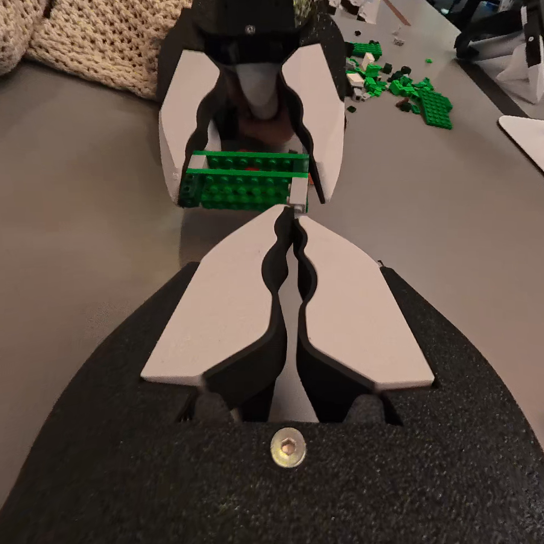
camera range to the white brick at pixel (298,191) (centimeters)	15
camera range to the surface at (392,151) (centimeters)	29
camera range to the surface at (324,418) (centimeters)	16
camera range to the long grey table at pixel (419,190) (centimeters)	26
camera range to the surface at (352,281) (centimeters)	9
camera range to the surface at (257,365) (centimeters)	7
